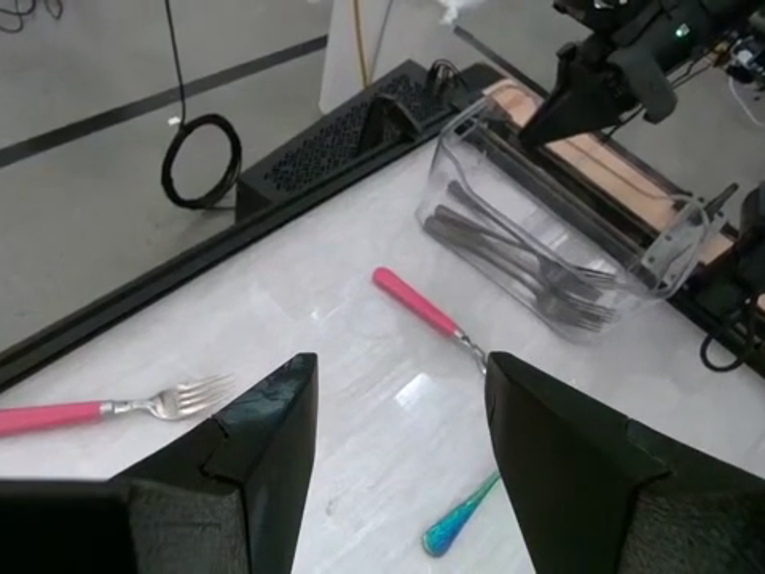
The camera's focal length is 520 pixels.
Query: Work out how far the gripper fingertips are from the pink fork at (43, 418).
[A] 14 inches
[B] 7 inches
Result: [A] 14 inches
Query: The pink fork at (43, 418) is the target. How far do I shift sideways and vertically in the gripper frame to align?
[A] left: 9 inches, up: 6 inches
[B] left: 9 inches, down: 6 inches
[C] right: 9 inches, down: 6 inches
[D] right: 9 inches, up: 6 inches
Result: [B] left: 9 inches, down: 6 inches
